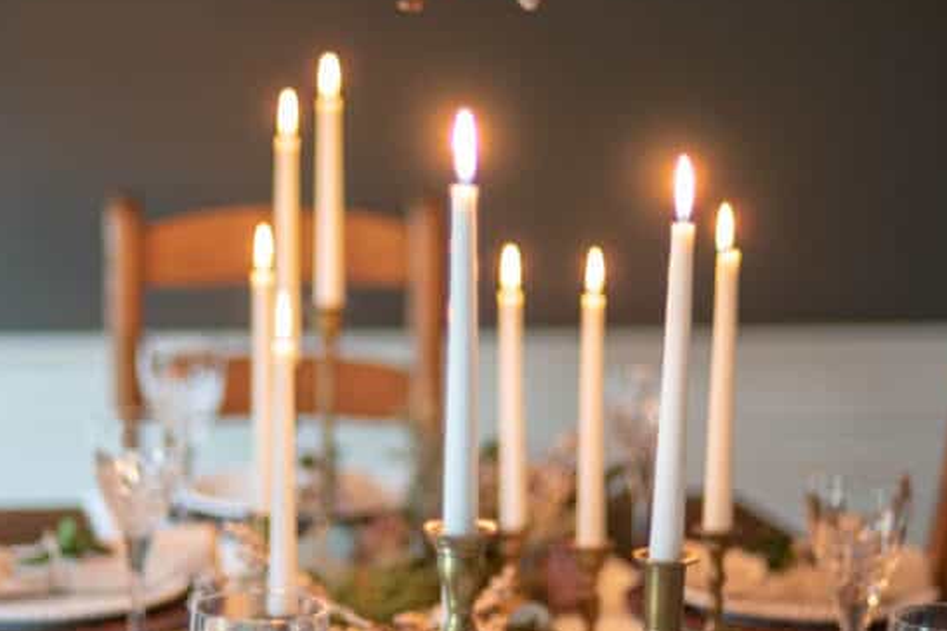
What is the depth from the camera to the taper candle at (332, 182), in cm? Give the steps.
Edge pixels: (330, 51), (329, 314)
Real size across the view ≈ 26.5 cm
Apparent size = √((330 − 329)² + (314 − 51)²) = 263 px
Focal length ≈ 2260 px
Distance = focal length × real size / apparent size = 2260 × 26.5 / 263 = 227.7 cm
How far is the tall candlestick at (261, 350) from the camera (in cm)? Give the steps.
Edge pixels: (263, 221), (261, 516)
Real size across the view ≈ 26.6 cm
Apparent size = √((263 − 261)² + (516 − 221)²) = 295 px
Distance = focal length × real size / apparent size = 2260 × 26.6 / 295 = 203.8 cm
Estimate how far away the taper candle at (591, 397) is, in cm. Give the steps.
Edge pixels: (591, 247), (589, 551)
Real size across the view ≈ 22.2 cm
Apparent size = √((591 − 589)² + (551 − 247)²) = 304 px
Distance = focal length × real size / apparent size = 2260 × 22.2 / 304 = 165.0 cm
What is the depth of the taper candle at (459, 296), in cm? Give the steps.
Edge pixels: (461, 108), (459, 537)
Real size across the view ≈ 23.3 cm
Apparent size = √((461 − 459)² + (537 − 108)²) = 429 px
Distance = focal length × real size / apparent size = 2260 × 23.3 / 429 = 122.7 cm
